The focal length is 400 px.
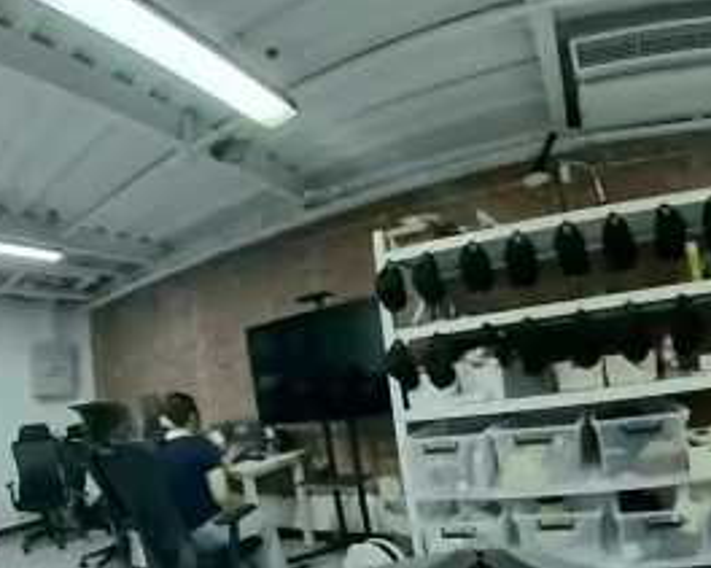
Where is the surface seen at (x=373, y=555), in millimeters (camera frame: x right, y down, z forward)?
(23, 1244, 1645)

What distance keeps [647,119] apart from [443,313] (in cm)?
169.0

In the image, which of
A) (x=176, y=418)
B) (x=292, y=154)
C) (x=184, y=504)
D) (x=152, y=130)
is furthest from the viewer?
(x=292, y=154)

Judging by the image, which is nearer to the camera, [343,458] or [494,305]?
[494,305]

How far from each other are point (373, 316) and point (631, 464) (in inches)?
62.20

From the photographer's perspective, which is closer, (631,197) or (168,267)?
(631,197)

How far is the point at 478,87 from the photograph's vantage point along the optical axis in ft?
7.51

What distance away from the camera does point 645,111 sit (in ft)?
6.17

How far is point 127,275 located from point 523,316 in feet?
14.30

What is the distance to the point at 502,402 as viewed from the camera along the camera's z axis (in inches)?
68.39

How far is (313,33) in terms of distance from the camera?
6.259 feet

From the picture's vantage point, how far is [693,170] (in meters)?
1.89

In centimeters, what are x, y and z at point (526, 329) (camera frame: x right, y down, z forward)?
(74.6, 19.3, 167.3)

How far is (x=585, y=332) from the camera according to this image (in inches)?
60.63

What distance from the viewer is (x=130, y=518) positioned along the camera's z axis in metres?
1.53

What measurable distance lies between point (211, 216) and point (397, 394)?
268.6cm

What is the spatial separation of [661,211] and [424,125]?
5.513 ft

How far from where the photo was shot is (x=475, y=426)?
2.06 m

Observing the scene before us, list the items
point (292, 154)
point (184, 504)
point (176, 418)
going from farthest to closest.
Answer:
point (292, 154) > point (176, 418) > point (184, 504)

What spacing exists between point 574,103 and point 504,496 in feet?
7.50

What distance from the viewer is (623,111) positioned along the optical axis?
1916mm

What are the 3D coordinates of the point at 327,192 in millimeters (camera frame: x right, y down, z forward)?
(-221, -685, 3129)

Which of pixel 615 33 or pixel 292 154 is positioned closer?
pixel 615 33
